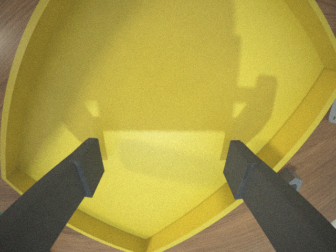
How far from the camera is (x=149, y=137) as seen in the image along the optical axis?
105mm

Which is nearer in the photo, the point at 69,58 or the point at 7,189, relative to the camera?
the point at 69,58

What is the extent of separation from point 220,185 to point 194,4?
0.13 metres

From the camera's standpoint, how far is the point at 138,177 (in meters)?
0.12

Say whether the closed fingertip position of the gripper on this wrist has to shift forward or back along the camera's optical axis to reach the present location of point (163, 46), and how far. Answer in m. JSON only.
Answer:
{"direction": "back", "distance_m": 0.017}

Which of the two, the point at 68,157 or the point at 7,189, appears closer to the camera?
the point at 68,157

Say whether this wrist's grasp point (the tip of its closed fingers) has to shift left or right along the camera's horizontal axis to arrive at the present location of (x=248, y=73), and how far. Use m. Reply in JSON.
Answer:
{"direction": "right", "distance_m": 0.053}

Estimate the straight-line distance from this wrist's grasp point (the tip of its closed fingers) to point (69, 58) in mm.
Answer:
87

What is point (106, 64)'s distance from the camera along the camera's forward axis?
0.09m

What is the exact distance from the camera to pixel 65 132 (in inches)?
4.02

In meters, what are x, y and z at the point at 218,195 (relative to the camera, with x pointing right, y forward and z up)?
(0.043, 0.125, -0.058)

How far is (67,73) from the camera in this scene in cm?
8.6

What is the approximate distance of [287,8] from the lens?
0.07 metres

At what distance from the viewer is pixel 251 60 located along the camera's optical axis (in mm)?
86

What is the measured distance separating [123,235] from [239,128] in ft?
0.53

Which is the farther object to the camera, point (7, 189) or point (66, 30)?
point (7, 189)

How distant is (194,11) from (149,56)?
3.7cm

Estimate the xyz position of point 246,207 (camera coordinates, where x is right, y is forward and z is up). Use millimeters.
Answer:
(84, 147, -88)

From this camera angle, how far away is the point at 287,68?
8.8 cm

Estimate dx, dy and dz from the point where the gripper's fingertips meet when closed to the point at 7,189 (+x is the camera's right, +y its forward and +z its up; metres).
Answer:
(-0.222, 0.038, -0.069)

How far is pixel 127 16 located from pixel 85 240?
0.27 metres

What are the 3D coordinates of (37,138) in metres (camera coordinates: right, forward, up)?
(-0.107, 0.104, -0.010)

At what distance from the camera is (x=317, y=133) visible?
0.372 ft

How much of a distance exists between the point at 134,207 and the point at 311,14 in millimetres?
204

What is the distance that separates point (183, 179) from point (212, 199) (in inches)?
1.39
